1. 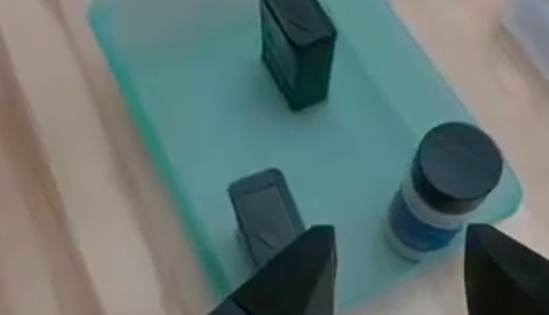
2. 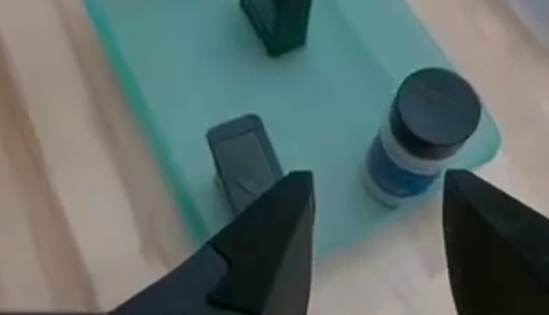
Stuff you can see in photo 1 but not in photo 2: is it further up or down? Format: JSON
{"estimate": "up"}
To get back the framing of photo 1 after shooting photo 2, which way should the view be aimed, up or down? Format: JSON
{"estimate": "up"}
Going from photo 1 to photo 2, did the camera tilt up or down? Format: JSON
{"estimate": "down"}
